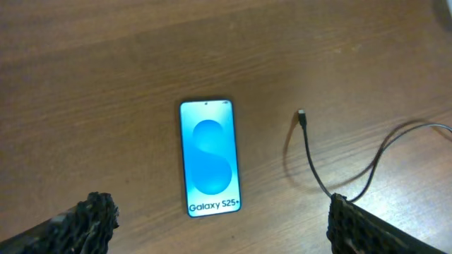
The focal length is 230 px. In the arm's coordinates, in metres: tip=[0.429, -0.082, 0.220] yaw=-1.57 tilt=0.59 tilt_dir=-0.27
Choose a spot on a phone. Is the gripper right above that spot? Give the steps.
Phone: at (207, 129)
Where the gripper would land: (196, 169)
Error right in the picture ≈ 0.014 m
Error up in the picture ≈ 0.055 m
Picture right, in the arm's axes = (cos(yaw), sin(yaw)) = (cos(-1.57), sin(-1.57)) = (0.001, -1.000)
Picture up, in the arm's axes = (-sin(yaw), cos(yaw)) = (1.000, 0.001)
Move = error right · picture right + error up · picture up = 0.014 · (0.001, -1.000) + 0.055 · (1.000, 0.001) = (0.055, -0.014) m
Target = tip + move = (0.429, -0.082) + (0.055, -0.014) = (0.484, -0.096) m
Distance to move = √(0.055² + (-0.014)²) = 0.057 m
Lined up (within 0.02 m)? 0.057 ≥ 0.02, so no
